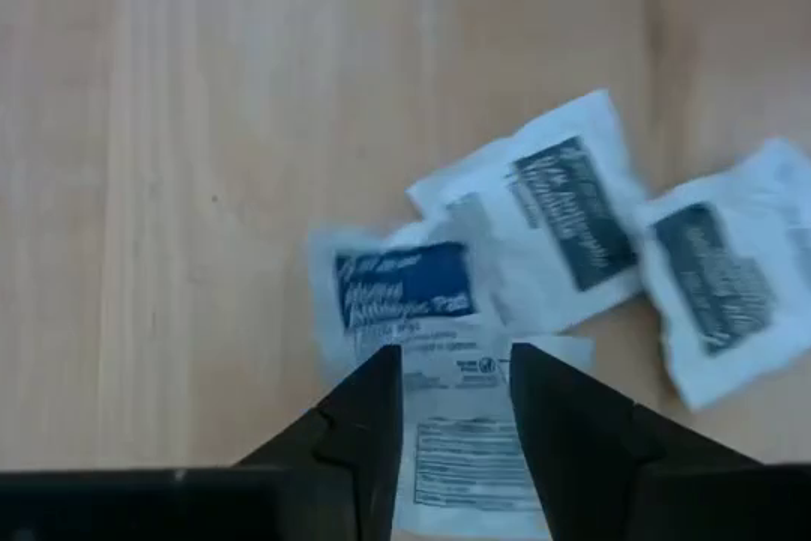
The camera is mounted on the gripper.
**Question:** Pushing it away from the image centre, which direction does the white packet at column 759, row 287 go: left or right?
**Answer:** right

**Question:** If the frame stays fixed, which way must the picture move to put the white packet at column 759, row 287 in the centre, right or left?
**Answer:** left

